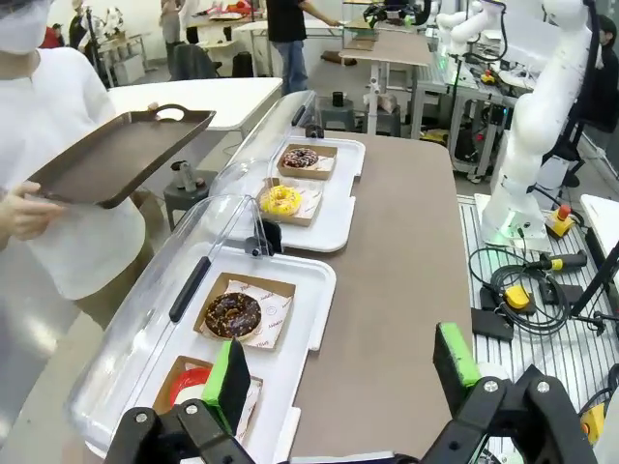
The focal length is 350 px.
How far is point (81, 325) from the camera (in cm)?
156.4
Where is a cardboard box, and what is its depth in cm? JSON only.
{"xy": [325, 152], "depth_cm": 95.1}
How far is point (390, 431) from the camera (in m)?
0.436
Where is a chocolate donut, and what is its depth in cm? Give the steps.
Location: (233, 314)
Edges: (205, 315), (260, 315)
Size in the image = 260 - 205 = 55 px
Real size ≈ 9.1 cm
Depth = focal length · real size / size in the image = 350 · 9.1 / 55 = 57.9 cm
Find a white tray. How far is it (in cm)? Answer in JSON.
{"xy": [274, 422], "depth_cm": 44.5}
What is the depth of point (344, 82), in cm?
371.7
